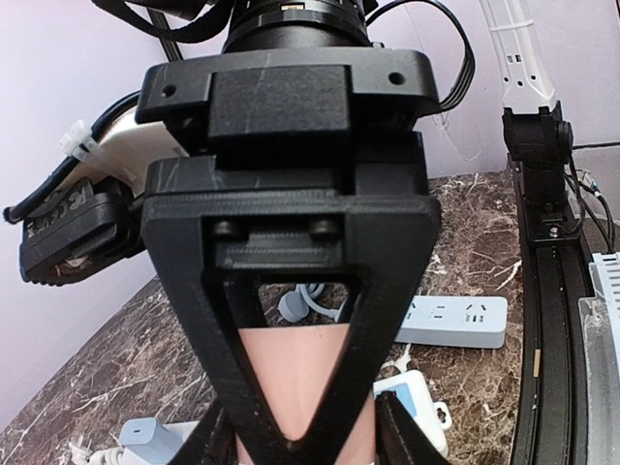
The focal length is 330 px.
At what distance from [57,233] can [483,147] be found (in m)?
0.700

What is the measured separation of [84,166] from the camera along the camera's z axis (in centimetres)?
9.4

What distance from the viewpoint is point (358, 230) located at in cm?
6.3

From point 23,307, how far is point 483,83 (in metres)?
0.988

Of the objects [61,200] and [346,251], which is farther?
[61,200]

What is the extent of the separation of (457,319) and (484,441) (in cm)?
11.4

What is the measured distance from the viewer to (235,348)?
0.071 m

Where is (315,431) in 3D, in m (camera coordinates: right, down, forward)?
(0.003, 0.047, 0.070)

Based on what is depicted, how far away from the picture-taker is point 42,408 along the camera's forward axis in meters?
0.400

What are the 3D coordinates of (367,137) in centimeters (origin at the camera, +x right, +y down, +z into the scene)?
(1.4, -2.0, 6.7)

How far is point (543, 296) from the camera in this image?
0.882 feet

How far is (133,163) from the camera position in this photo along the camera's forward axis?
0.100 meters

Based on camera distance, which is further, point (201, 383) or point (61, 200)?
point (201, 383)

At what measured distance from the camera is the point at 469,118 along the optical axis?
22.78 inches

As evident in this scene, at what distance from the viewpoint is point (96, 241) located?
9.7 cm

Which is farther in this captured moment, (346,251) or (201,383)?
(201,383)
